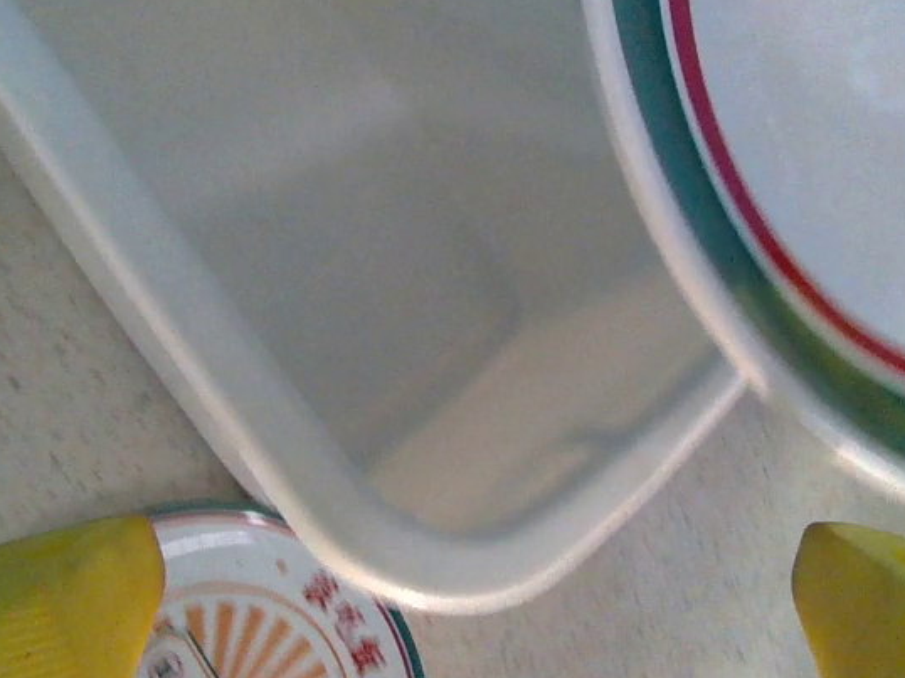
Operator: If the white plastic bin at <306, 135> were pushed sideways toward the image's middle, would it go right or left?
Robot: Right.
Operator: To get the white plastic bin at <306, 135> out of the picture by the shortest sideways route, do I slide it left or right?
Robot: Left.
